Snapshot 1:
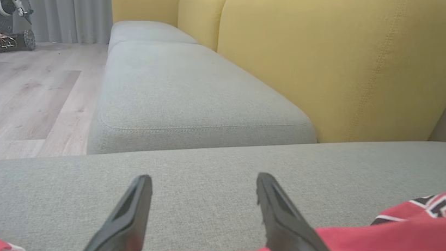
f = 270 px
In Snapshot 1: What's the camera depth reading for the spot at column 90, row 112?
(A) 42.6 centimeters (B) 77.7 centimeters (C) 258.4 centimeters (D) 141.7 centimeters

D

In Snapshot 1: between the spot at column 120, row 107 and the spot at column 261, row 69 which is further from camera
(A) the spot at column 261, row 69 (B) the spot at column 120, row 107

A

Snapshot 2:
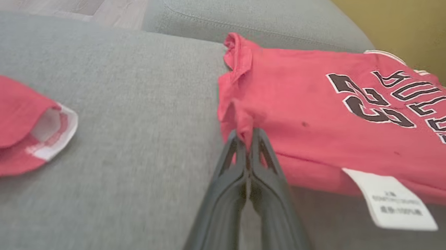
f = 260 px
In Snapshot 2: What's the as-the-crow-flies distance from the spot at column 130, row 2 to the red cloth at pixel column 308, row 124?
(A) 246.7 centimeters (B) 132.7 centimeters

B

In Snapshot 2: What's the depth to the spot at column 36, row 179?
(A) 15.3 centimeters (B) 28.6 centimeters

A

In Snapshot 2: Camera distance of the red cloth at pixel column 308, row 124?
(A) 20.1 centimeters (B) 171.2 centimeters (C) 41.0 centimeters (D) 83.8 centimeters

A

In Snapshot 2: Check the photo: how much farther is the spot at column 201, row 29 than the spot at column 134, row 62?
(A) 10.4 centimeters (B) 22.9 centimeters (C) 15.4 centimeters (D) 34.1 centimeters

B

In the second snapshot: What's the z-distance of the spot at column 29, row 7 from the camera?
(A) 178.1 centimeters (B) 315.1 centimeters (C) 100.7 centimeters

C

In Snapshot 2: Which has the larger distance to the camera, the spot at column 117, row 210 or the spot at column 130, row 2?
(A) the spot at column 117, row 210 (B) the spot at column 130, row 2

B

